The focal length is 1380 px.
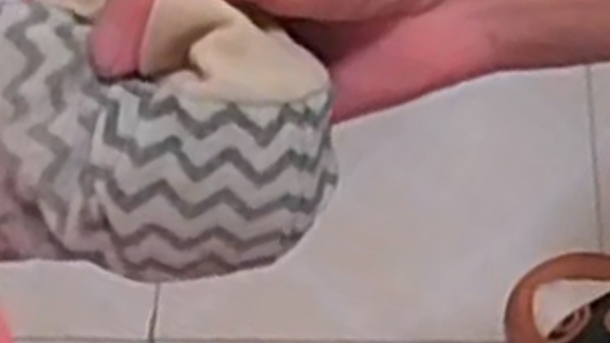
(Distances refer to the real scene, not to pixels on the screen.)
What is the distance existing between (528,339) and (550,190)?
116 millimetres

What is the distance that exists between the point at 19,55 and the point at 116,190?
1.78 inches

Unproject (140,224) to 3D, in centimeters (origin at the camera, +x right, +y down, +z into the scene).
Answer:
(-3.9, 1.3, 32.5)

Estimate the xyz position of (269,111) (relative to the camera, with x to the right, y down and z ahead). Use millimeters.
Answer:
(-8, -14, 318)

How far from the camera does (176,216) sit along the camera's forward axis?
326 mm

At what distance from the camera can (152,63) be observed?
0.334 metres

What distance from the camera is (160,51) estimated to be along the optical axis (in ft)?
1.082

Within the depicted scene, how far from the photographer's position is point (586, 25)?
35.5 cm

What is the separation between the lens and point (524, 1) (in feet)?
1.138

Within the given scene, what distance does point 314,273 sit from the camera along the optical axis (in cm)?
91.5

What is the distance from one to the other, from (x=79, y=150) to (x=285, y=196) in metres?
0.050

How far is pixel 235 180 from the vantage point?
323 mm

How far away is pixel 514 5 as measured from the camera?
0.347 metres

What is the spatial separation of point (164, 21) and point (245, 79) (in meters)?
0.024

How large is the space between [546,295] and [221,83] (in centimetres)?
59.8

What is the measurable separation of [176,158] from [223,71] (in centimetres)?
2.3

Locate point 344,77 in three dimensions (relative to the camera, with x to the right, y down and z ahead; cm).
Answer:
(1.0, -2.5, 36.5)

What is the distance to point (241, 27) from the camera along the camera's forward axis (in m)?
0.317
